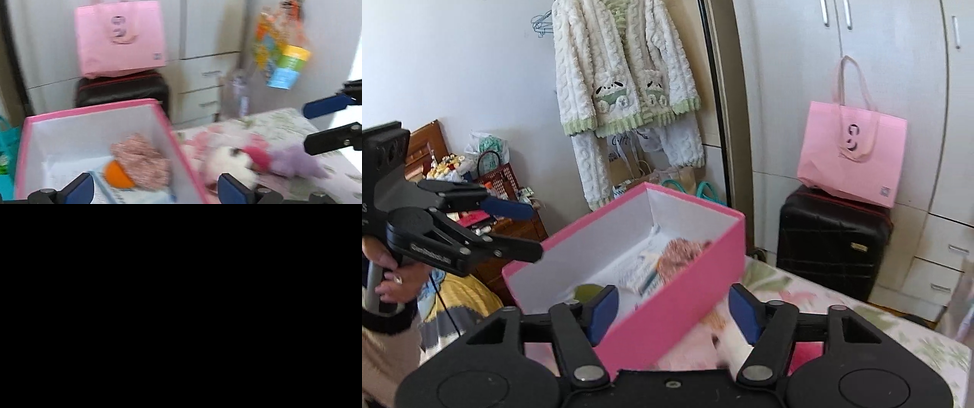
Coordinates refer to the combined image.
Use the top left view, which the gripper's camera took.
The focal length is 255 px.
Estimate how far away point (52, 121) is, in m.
0.375
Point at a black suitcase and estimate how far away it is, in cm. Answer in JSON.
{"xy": [122, 90], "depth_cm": 90.7}
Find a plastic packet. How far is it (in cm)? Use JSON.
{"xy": [134, 203], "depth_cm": 34.6}
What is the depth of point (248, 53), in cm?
119.9
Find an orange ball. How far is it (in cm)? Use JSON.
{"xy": [118, 175], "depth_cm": 34.8}
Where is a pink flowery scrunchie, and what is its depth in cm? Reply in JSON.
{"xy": [142, 160], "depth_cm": 35.7}
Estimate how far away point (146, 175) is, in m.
0.345
